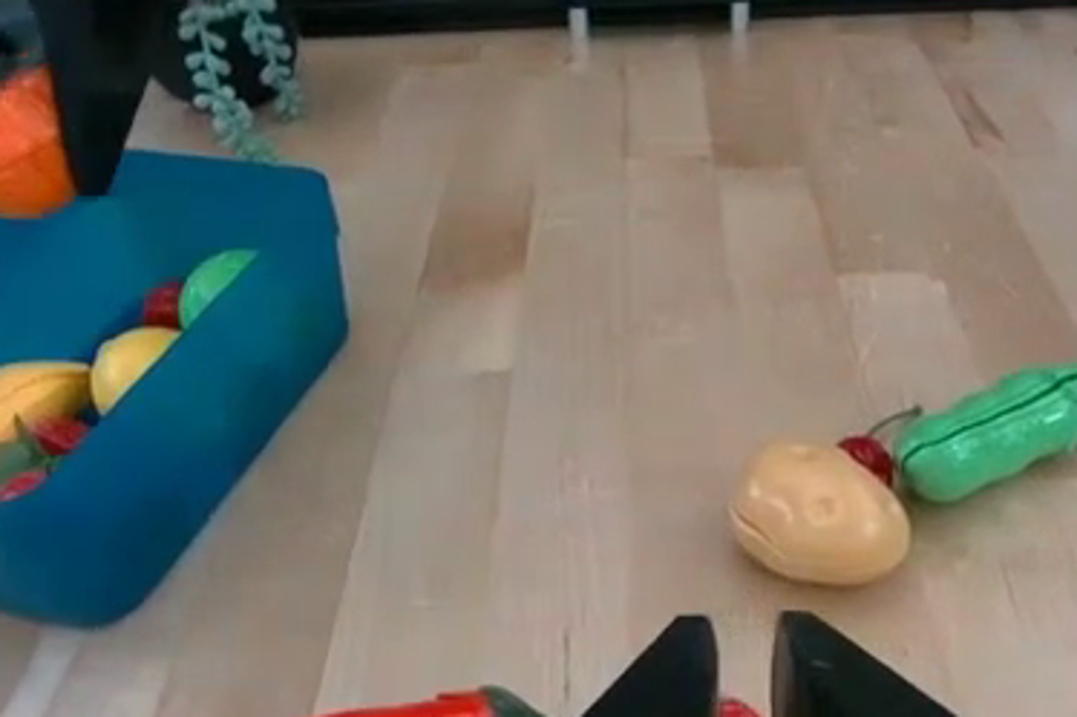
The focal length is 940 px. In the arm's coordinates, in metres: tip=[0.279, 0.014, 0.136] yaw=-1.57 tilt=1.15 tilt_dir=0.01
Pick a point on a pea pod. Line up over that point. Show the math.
Pea pod: pixel (969, 444)
Going straight down, the gripper lands: below the image
Gap right in the image ~ 0.086 m
Gap up in the image ~ 0.163 m
Image right, in the arm's axes = (cos(yaw), sin(yaw)) = (cos(-1.57), sin(-1.57)) = (0.001, -1.000)
Image up, in the arm's axes = (-sin(yaw), cos(yaw)) = (1.000, 0.001)
Move = gap right * image right + gap up * image up = 0.086 * (0.001, -1.000) + 0.163 * (1.000, 0.001) = (0.163, -0.086) m
Target = tip + move = (0.279, 0.014) + (0.163, -0.086) = (0.442, -0.072) m
Distance to move = sqrt(0.163**2 + (-0.086)**2) = 0.184 m
Lined up already (within 0.02 m)? 0.184 >= 0.02, so no
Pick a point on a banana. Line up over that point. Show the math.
Banana: pixel (33, 393)
Going straight down, the gripper lands: below the image
Gap right in the image ~ -0.239 m
Gap up in the image ~ 0.199 m
Image right, in the arm's axes = (cos(yaw), sin(yaw)) = (cos(-1.57), sin(-1.57)) = (0.001, -1.000)
Image up, in the arm's axes = (-sin(yaw), cos(yaw)) = (1.000, 0.001)
Move = gap right * image right + gap up * image up = -0.239 * (0.001, -1.000) + 0.199 * (1.000, 0.001) = (0.199, 0.239) m
Target = tip + move = (0.279, 0.014) + (0.199, 0.239) = (0.478, 0.253) m
Distance to move = sqrt(0.199**2 + 0.239**2) = 0.311 m
Lined up already (within 0.02 m)? 0.311 >= 0.02, so no
